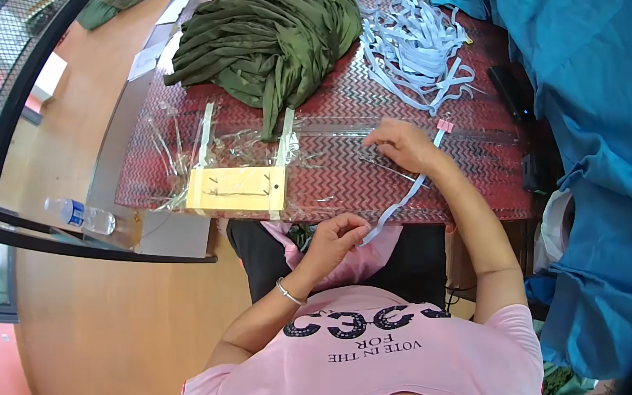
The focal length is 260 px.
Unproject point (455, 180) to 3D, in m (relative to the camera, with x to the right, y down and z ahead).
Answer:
(0.214, -0.021, 0.352)

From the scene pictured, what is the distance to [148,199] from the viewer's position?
19.77 inches

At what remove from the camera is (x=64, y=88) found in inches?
53.74

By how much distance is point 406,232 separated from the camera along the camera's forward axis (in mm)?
581

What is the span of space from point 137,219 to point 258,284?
35.3cm

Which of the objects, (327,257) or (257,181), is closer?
(327,257)

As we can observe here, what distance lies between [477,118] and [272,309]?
550 mm

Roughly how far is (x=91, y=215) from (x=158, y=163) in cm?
25.8

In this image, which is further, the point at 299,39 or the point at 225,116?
the point at 225,116

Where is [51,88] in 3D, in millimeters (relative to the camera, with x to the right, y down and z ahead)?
(-2545, -1001, 1295)

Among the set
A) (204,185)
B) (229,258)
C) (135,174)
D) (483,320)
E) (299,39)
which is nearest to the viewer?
(483,320)

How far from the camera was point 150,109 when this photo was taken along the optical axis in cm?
56.2

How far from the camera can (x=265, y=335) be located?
0.368 meters

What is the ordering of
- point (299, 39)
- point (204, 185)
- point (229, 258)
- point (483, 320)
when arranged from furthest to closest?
point (229, 258) → point (204, 185) → point (299, 39) → point (483, 320)

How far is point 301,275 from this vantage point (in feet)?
1.248

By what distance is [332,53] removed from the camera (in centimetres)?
46.5

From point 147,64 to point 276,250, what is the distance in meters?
0.792

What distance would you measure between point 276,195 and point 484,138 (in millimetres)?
452

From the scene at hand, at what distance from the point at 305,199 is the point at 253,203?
0.313ft

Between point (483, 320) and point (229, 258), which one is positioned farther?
point (229, 258)

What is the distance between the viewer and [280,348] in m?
0.275

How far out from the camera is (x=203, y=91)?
0.549 metres

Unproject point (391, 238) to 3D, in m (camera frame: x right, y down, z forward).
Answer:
(0.160, 0.088, 0.523)
